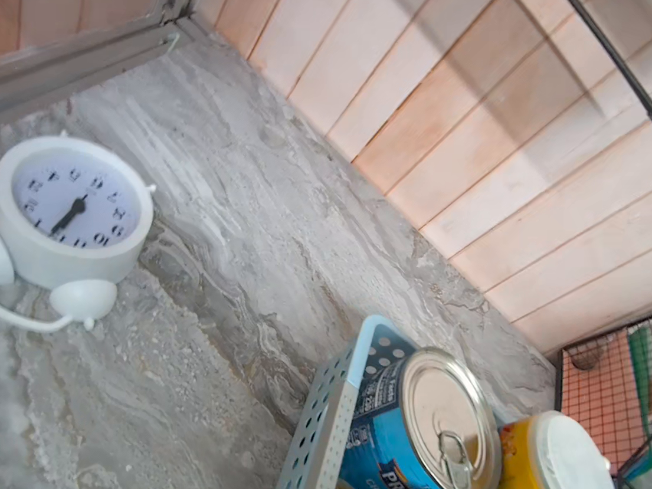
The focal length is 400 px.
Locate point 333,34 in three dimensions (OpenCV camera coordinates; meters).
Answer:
(0.007, -0.225, 0.488)

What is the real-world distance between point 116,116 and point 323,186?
22.0 centimetres

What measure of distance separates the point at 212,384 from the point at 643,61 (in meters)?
0.49

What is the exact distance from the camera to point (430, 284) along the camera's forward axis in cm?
50.1

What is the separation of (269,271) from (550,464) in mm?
243

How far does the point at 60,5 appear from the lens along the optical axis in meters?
0.37

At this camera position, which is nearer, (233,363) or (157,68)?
(233,363)

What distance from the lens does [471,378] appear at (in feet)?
0.86

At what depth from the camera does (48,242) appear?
0.21 metres

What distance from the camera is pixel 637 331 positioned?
542 millimetres

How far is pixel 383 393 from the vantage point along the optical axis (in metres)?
0.23

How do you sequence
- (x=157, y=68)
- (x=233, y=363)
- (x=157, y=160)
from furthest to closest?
(x=157, y=68)
(x=157, y=160)
(x=233, y=363)

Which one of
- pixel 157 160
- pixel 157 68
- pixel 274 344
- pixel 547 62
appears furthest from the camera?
pixel 547 62

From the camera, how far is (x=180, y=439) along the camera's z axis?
0.775ft

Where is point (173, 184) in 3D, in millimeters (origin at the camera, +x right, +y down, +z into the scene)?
(-131, -46, 339)

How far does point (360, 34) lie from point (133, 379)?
0.42 metres

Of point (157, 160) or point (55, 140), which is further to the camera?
point (157, 160)

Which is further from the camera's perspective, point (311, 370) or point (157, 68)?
point (157, 68)

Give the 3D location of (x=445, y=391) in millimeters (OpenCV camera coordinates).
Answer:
(74, 87, 244)

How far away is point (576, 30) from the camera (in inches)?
16.84

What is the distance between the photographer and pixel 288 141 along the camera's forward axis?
0.47 meters

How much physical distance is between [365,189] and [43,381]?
39.9 cm

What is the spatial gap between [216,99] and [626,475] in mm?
566
